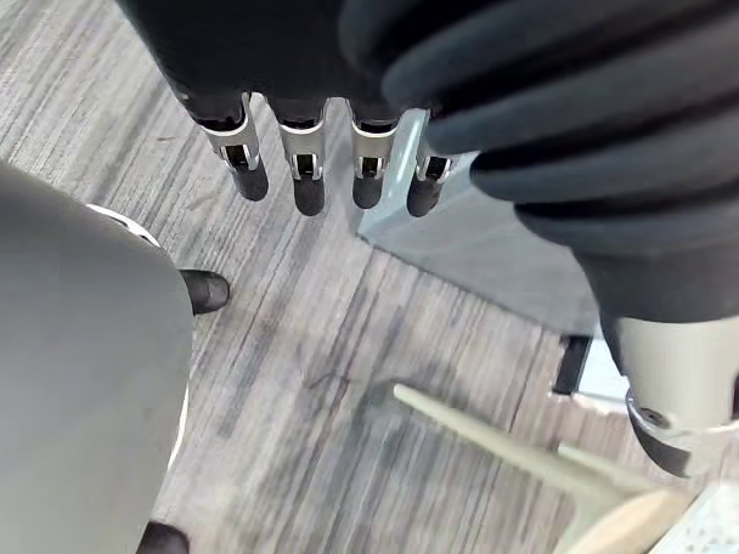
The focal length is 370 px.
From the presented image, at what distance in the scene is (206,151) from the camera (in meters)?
0.60

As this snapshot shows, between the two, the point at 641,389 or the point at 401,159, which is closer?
the point at 641,389

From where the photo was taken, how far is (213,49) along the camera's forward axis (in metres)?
0.07

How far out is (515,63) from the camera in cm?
6.2

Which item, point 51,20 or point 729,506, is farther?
point 51,20

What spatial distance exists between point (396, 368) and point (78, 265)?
61.2 cm

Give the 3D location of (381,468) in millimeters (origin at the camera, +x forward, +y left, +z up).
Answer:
(652, -21, -341)

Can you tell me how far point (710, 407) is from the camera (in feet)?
0.41

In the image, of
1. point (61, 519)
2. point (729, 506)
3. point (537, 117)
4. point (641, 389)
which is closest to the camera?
point (537, 117)

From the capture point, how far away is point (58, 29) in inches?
21.80

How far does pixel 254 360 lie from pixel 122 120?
0.41 meters

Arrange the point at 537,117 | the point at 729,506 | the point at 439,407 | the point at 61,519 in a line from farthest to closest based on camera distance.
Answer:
the point at 439,407 → the point at 729,506 → the point at 61,519 → the point at 537,117

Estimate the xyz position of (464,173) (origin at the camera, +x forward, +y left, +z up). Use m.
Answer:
(0.369, -0.096, 0.104)

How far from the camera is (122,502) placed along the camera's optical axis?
11.7 centimetres

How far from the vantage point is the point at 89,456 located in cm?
10.2

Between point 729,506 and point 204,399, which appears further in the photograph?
point 204,399

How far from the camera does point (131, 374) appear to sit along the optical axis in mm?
117

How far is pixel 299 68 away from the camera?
0.07 metres

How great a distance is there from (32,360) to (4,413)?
1.2 cm

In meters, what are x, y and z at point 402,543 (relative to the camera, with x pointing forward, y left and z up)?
(0.653, -0.061, -0.479)

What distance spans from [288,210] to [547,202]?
589mm

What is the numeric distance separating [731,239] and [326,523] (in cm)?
69.9

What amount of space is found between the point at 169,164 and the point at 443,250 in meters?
0.45
